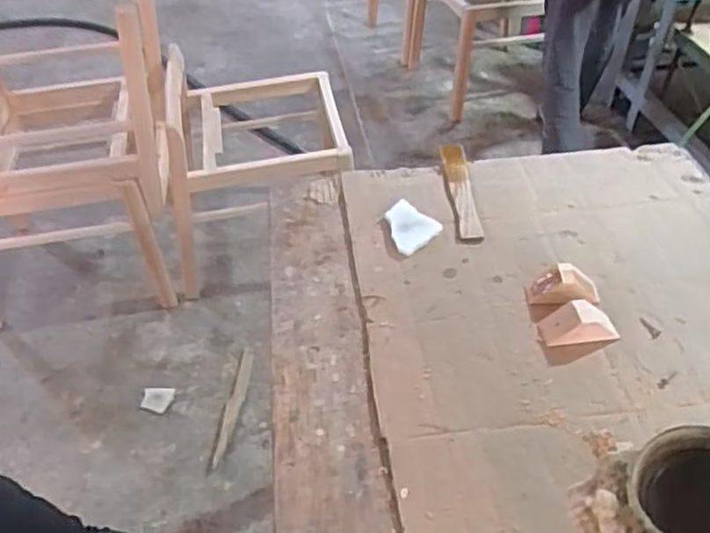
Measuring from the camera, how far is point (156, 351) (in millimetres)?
1891

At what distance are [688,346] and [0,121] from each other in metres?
1.997

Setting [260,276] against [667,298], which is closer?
[667,298]

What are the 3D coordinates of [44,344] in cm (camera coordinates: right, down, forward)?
(-88.3, 22.1, 192.6)

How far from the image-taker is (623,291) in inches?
32.85

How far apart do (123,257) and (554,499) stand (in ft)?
5.756

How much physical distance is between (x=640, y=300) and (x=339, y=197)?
1.396 feet

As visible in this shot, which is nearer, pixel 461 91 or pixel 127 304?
pixel 127 304

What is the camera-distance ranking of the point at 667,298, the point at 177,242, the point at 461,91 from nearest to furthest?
the point at 667,298, the point at 177,242, the point at 461,91

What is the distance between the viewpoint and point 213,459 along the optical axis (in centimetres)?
161.4

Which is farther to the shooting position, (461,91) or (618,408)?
(461,91)

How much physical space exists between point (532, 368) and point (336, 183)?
1.356 feet

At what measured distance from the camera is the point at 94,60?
2670 millimetres

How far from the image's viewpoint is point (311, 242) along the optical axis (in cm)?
91.5

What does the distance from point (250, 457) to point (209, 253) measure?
0.744m

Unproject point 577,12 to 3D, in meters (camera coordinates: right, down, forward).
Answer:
(0.747, -0.850, 2.273)

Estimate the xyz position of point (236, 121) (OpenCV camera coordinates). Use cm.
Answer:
(-41.5, -50.7, 237.9)

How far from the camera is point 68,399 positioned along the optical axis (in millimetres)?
1775

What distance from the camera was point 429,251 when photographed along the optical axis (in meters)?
0.884

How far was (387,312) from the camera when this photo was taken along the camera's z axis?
2.661 feet

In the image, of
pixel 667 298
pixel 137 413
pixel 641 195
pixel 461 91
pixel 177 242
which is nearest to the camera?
pixel 667 298

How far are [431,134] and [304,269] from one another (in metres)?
1.911

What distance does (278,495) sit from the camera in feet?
2.135
